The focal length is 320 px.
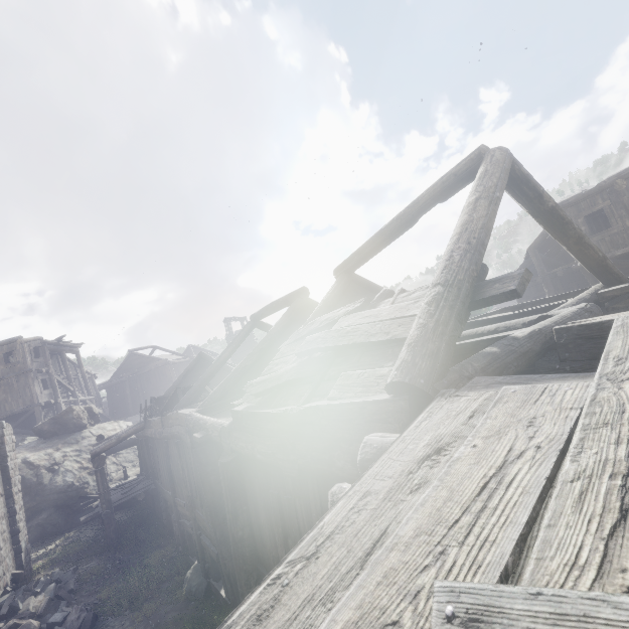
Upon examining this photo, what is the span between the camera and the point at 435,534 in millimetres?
1238

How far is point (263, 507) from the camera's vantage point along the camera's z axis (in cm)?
546

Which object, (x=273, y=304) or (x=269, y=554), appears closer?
(x=269, y=554)

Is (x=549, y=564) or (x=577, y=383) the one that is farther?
(x=577, y=383)

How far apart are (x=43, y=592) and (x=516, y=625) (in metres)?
16.2

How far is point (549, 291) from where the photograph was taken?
17.9 metres

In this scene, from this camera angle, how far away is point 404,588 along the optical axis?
109 centimetres

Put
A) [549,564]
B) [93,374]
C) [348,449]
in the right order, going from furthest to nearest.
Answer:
1. [93,374]
2. [348,449]
3. [549,564]

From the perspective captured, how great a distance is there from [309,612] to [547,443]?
120 cm

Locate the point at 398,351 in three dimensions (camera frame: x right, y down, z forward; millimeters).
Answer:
(964, 438, 3732)

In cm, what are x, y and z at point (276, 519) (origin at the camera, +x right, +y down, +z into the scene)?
(-59, 317, 493)

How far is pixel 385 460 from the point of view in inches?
76.4

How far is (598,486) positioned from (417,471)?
794mm

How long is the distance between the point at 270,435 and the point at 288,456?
0.65m

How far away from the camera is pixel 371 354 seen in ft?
13.5

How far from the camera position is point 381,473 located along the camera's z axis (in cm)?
183

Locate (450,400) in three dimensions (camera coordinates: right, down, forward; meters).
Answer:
(0.97, 0.61, 2.30)

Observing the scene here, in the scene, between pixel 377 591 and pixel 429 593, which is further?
pixel 377 591

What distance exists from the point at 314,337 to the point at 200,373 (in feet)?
62.8

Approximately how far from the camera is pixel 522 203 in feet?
20.6

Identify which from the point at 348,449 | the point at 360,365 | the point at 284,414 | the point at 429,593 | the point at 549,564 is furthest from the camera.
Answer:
the point at 284,414

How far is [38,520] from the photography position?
17.5m

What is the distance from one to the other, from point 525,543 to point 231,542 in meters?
6.54
